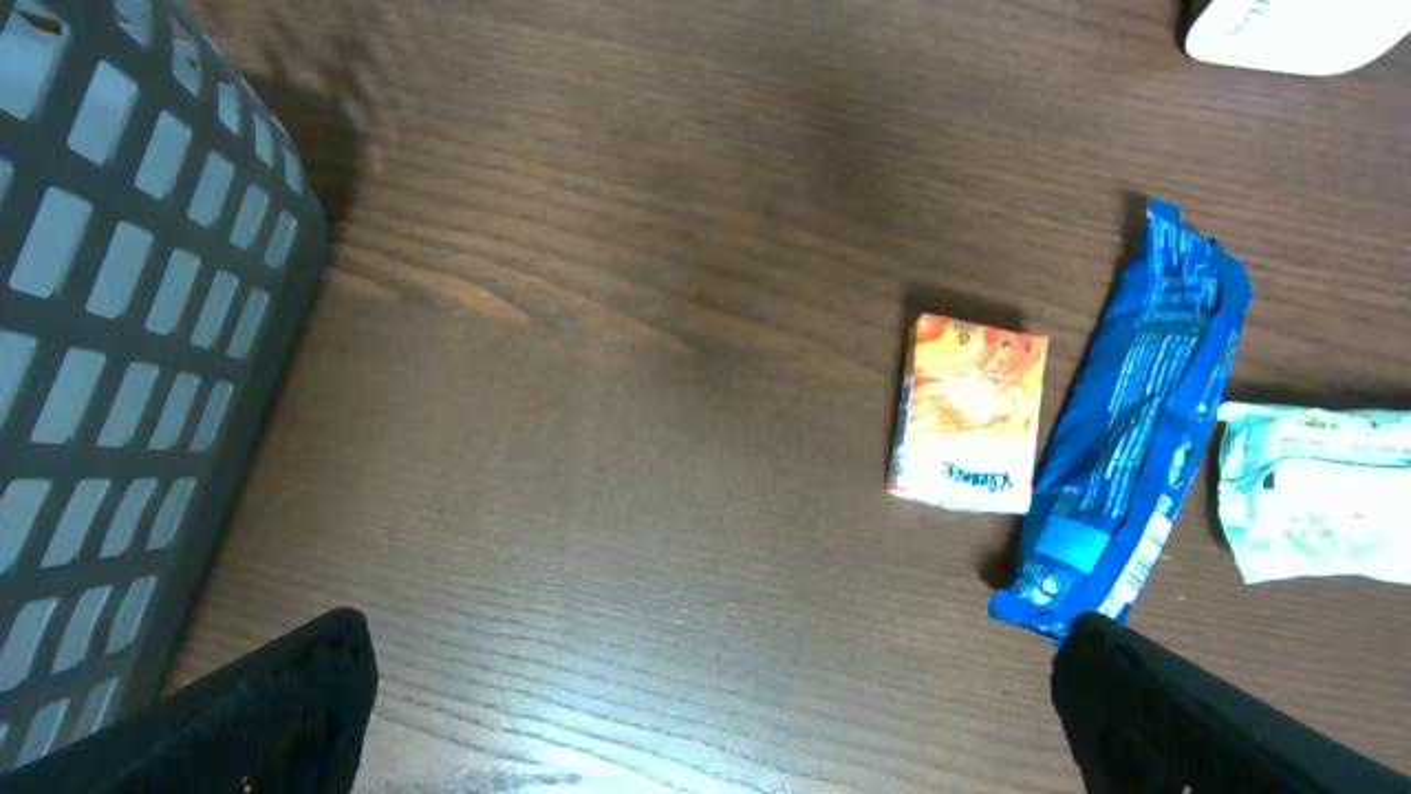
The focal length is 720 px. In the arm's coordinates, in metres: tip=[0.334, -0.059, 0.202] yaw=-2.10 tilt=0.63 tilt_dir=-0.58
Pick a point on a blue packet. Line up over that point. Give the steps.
Blue packet: at (1134, 428)
Spot straight below the gripper: (691, 563)
Offset right in the picture ≈ 0.177 m
Offset up in the picture ≈ 0.056 m
Picture right, in the arm's axes = (cos(yaw), sin(yaw)) = (cos(-2.10), sin(-2.10)) = (-0.505, -0.863)
Picture up, in the arm's axes = (-sin(yaw), cos(yaw)) = (0.863, -0.505)
Move = offset right × picture right + offset up × picture up = 0.177 × (-0.505, -0.863) + 0.056 × (0.863, -0.505) = (-0.041, -0.181) m
New position = tip + move = (0.334, -0.059) + (-0.041, -0.181) = (0.293, -0.240) m
Distance to move = √((-0.041)² + (-0.181)²) = 0.186 m
Lined up before the move (within 0.02 m)? 0.186 ≥ 0.02, so no
